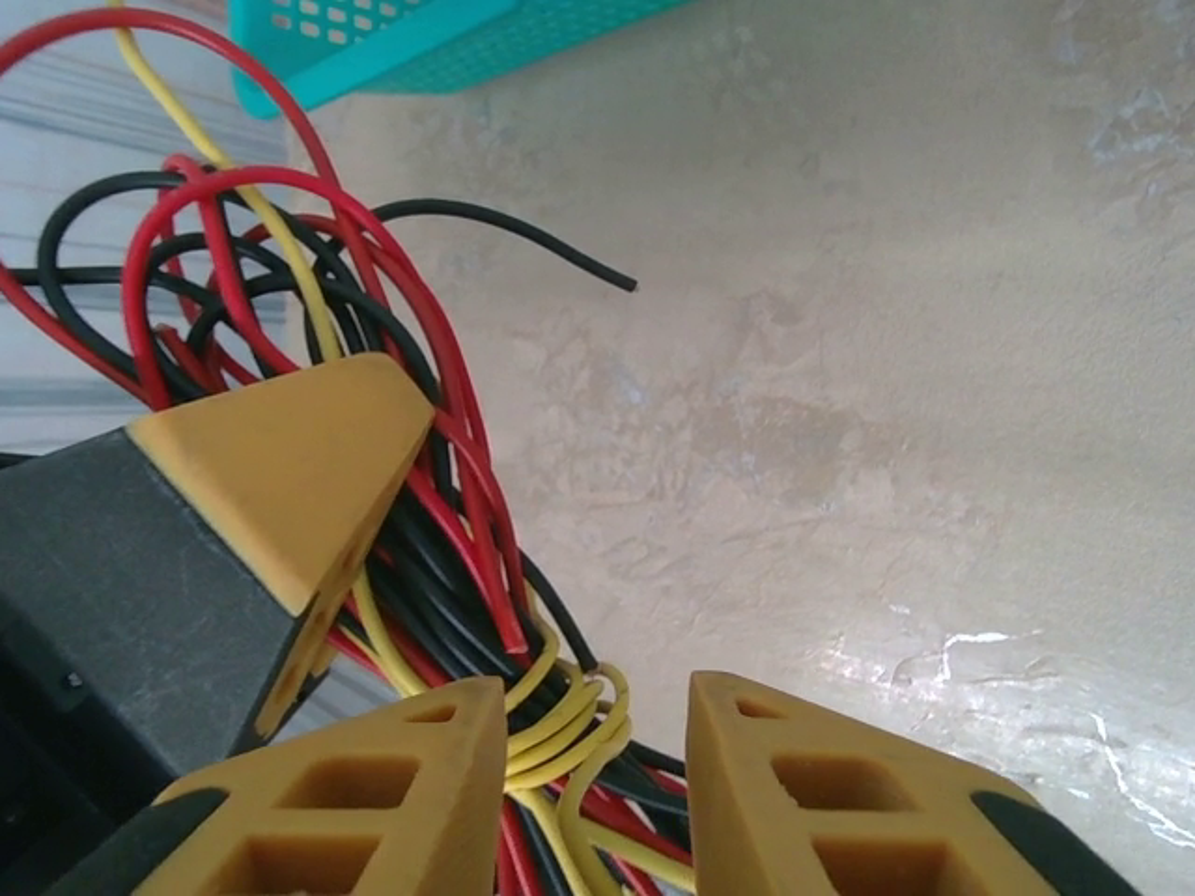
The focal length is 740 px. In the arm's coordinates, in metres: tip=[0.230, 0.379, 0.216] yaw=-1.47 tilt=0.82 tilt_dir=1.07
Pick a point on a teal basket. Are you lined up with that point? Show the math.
Teal basket: pixel (329, 64)
Spot straight below the gripper: (1002, 526)
Error right in the image ≈ -0.222 m
Error up in the image ≈ 0.180 m
Image right, in the arm's axes = (cos(yaw), sin(yaw)) = (cos(-1.47), sin(-1.47)) = (0.101, -0.995)
Image up, in the arm's axes = (-sin(yaw), cos(yaw)) = (0.995, 0.101)
Move = error right × image right + error up × image up = -0.222 × (0.101, -0.995) + 0.180 × (0.995, 0.101) = (0.157, 0.239) m
New position = tip + move = (0.230, 0.379) + (0.157, 0.239) = (0.387, 0.618) m
Length of the move = √(0.157² + 0.239²) = 0.286 m
Lined up (within 0.02 m)? 0.286 ≥ 0.02, so no
